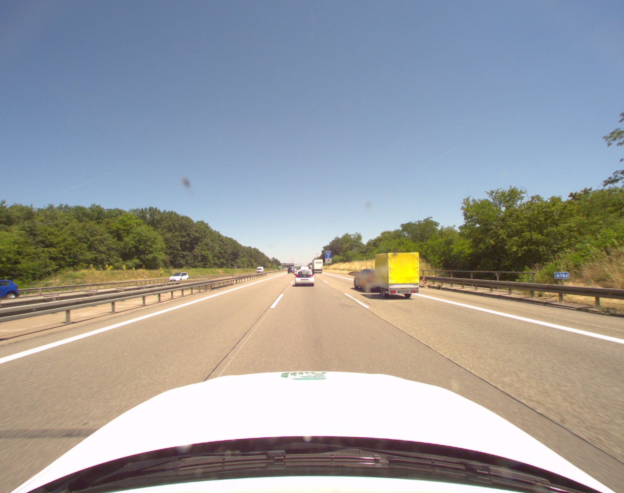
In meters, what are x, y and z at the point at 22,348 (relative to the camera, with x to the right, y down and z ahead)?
(-5.75, 2.00, 5.21)

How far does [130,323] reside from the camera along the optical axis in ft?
25.2

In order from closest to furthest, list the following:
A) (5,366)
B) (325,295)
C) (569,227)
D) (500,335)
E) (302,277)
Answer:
(5,366), (500,335), (325,295), (302,277), (569,227)

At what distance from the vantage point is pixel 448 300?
13.1m

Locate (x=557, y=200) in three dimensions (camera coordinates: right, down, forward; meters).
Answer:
(23.84, -4.34, 28.96)

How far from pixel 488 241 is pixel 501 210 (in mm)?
3450

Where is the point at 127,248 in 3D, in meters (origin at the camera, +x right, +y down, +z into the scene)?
(-44.05, 0.53, 65.08)

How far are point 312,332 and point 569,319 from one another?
7425 millimetres

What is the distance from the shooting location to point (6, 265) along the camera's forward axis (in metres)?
37.7

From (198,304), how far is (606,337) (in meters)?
12.8

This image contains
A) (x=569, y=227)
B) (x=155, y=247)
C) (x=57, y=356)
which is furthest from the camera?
(x=155, y=247)

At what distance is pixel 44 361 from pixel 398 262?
38.3 ft

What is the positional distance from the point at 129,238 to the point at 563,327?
253 ft

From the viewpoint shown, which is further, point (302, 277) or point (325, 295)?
point (302, 277)

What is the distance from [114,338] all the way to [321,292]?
12932 mm

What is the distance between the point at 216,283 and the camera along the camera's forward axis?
21.8 metres

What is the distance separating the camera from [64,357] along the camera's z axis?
4.72 m

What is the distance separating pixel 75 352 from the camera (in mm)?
4995

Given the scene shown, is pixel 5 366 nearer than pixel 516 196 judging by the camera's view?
Yes

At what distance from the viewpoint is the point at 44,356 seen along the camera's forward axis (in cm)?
477

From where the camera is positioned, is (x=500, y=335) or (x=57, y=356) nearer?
(x=57, y=356)

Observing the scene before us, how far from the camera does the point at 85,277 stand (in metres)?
37.4

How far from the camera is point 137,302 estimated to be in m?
13.2
